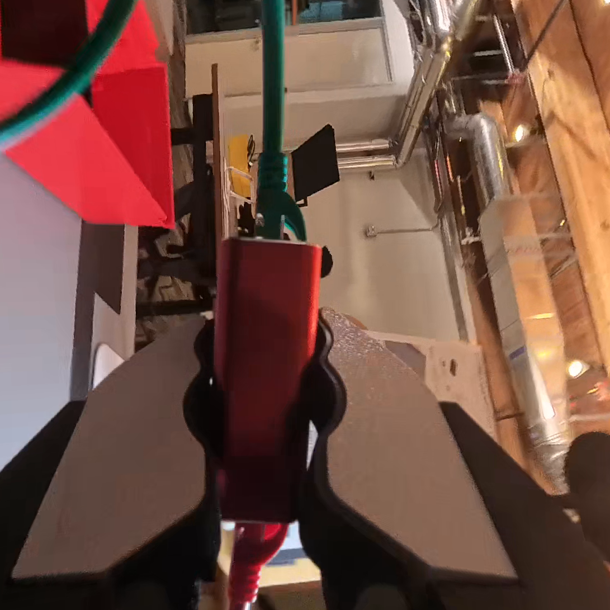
Depth reading at the red switch @ x=263, y=372?
=> About 3.9 inches.
distance from camera to point x=568, y=192?
=> About 140.3 inches.
Point x=475, y=138 is how far from the camera?
=> About 166.5 inches.
Is the red bin @ x=92, y=167 at less than 23 inches from the camera?
=> Yes.
Is point x=282, y=561 more than 10 inches from where the picture was taken?
=> Yes.
By how much does the camera's distance to point x=456, y=267 exceed its distance to point x=283, y=185?
=> About 194.3 inches.
